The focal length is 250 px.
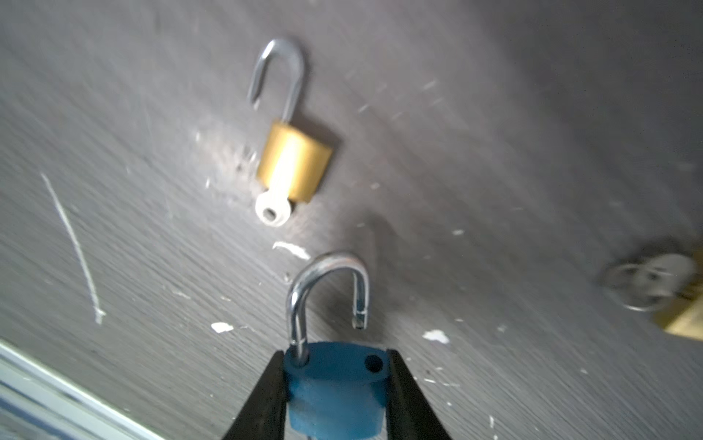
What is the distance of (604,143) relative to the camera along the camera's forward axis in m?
0.078

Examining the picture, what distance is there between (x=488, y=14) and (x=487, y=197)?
2.01 inches

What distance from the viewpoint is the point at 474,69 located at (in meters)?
0.074

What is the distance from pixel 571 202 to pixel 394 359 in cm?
8.0

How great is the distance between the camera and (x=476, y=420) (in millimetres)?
133

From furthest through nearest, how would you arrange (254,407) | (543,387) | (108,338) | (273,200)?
(108,338) → (543,387) → (273,200) → (254,407)

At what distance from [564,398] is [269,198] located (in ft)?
0.542

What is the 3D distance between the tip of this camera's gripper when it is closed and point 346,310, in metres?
0.024

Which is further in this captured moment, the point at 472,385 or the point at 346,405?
the point at 472,385

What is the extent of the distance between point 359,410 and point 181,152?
10.6cm

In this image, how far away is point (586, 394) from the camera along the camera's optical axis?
0.386ft

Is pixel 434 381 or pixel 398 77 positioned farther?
pixel 434 381

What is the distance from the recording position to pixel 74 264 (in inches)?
4.80

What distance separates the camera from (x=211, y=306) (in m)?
0.123

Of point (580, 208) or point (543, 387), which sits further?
point (543, 387)

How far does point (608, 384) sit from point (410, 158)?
0.455 feet

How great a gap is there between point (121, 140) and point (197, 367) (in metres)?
0.118

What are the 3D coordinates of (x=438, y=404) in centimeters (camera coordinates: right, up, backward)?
(5.5, -9.1, -13.2)

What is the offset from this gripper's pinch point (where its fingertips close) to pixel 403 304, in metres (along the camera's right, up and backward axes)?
(0.031, 0.016, -0.015)

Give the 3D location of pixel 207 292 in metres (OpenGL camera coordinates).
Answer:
(-0.062, -0.031, -0.119)

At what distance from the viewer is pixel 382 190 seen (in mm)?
91

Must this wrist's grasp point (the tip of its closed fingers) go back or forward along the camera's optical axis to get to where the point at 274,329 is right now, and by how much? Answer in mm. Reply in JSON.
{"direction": "forward", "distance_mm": 30}

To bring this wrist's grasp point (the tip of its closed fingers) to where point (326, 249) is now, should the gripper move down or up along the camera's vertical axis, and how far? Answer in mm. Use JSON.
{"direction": "up", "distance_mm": 40}

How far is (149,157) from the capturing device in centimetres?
9.6

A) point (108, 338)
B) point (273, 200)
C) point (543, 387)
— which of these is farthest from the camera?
point (108, 338)

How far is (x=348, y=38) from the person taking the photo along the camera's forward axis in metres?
0.074

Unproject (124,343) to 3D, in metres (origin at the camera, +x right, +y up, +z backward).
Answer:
(-0.121, -0.064, -0.141)
